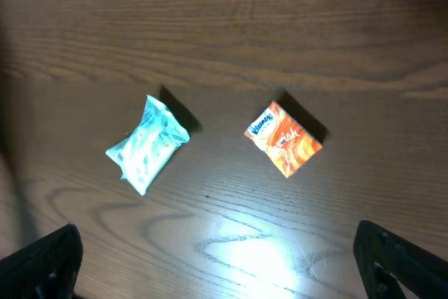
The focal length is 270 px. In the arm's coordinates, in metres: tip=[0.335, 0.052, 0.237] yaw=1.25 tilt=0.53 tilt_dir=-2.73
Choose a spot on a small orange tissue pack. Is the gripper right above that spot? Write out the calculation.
Small orange tissue pack: at (279, 136)
Going straight down, the gripper lands at: (286, 172)
Error right in the picture: about -0.008 m
Error up in the picture: about 0.039 m
Picture right, in the arm's axes = (cos(yaw), sin(yaw)) = (cos(1.25), sin(1.25)) = (0.315, 0.949)
Picture up, in the arm's axes = (-sin(yaw), cos(yaw)) = (-0.949, 0.315)
Move = error right * picture right + error up * picture up = -0.008 * (0.315, 0.949) + 0.039 * (-0.949, 0.315) = (-0.040, 0.005) m
New position = tip + move = (0.335, 0.052) + (-0.040, 0.005) = (0.295, 0.057) m
Length of the move = sqrt((-0.040)^2 + 0.005^2) = 0.040 m
Lined up (within 0.02 m)? 0.040 >= 0.02, so no
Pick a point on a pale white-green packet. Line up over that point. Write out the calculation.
Pale white-green packet: at (143, 153)
Going straight down, the gripper lands at: (286, 172)
Error right in the picture: about -0.190 m
Error up in the picture: about 0.016 m
Picture right, in the arm's axes = (cos(yaw), sin(yaw)) = (cos(1.25), sin(1.25)) = (0.315, 0.949)
Picture up, in the arm's axes = (-sin(yaw), cos(yaw)) = (-0.949, 0.315)
Move = error right * picture right + error up * picture up = -0.190 * (0.315, 0.949) + 0.016 * (-0.949, 0.315) = (-0.075, -0.175) m
New position = tip + move = (0.335, 0.052) + (-0.075, -0.175) = (0.260, -0.123) m
Length of the move = sqrt((-0.075)^2 + (-0.175)^2) = 0.190 m
Lined up to begin with (within 0.02 m)? 0.190 >= 0.02, so no
